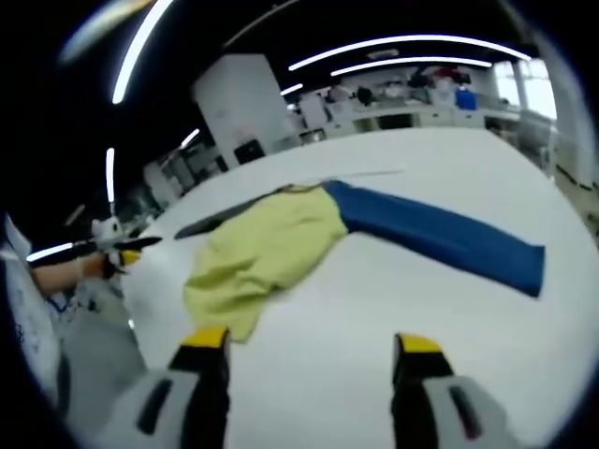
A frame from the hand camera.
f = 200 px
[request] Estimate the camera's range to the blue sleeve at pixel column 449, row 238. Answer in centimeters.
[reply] 20.2 centimeters
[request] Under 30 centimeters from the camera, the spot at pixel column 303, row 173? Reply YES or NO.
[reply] NO
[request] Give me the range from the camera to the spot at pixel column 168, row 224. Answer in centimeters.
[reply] 90.2 centimeters
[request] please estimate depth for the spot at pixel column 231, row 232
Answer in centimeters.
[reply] 41.6 centimeters
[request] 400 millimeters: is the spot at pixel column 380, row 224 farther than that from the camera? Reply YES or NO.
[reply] NO
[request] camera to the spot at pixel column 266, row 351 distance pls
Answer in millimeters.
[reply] 182 millimeters
